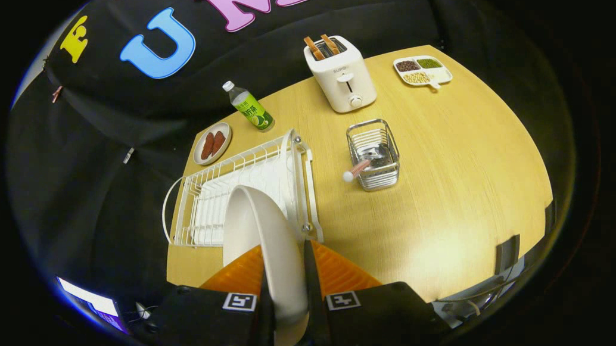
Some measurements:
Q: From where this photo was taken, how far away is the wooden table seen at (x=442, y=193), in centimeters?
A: Roughly 28.7 centimeters.
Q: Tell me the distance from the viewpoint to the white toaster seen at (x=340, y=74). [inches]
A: Roughly 14.1 inches.
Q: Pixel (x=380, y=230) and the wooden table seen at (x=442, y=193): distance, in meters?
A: Roughly 0.136 meters.
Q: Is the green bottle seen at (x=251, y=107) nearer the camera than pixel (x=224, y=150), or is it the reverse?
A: The green bottle seen at (x=251, y=107).
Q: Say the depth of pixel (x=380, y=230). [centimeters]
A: Roughly 30.6 centimeters.
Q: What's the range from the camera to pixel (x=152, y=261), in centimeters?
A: Roughly 64.6 centimeters.
